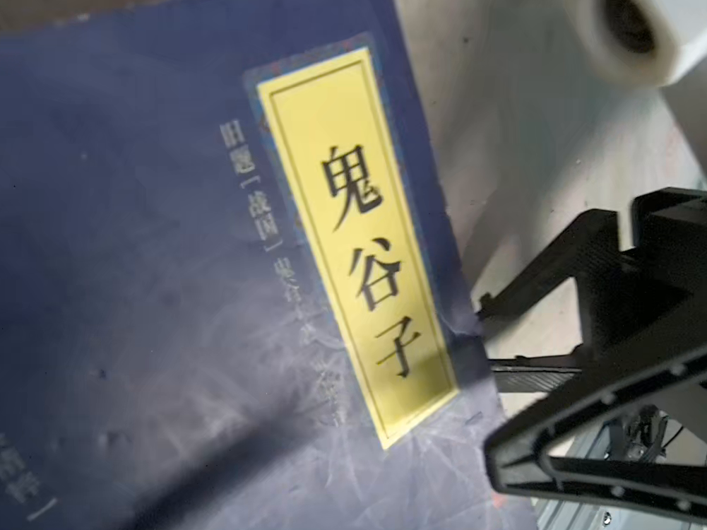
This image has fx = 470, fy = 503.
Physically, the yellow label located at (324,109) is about 0.088 meters in length.
